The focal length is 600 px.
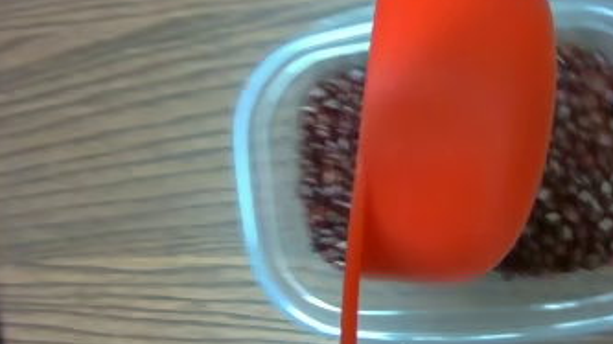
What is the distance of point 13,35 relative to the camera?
1.066ft

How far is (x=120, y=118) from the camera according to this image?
313 mm

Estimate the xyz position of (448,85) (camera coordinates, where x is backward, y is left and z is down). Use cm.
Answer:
(-9.6, -2.3, -1.4)

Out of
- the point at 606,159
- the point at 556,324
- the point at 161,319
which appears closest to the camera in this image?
the point at 556,324

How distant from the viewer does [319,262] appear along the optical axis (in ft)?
0.832

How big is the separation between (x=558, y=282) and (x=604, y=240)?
24 millimetres

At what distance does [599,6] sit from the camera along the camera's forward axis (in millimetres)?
183

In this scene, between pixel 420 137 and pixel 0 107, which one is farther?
pixel 0 107

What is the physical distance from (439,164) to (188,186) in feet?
0.737

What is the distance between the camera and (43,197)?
1.083 feet

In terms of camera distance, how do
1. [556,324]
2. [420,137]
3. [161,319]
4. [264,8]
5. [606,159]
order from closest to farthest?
1. [420,137]
2. [556,324]
3. [606,159]
4. [264,8]
5. [161,319]

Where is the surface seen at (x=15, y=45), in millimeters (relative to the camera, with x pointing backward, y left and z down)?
(-325, 149, -66)

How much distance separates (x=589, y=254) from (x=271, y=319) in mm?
157

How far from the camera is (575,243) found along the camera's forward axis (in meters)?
0.222

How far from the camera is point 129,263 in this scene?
0.320m

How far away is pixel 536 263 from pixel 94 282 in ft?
0.743

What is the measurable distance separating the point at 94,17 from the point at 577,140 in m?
0.237

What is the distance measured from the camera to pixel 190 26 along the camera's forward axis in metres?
0.299

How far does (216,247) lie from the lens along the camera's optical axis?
0.307 meters

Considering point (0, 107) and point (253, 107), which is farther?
point (0, 107)

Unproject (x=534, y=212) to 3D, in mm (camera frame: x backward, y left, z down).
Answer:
(-230, -91, 16)

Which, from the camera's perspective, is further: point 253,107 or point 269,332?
point 269,332

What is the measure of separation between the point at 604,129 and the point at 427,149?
6.01 inches
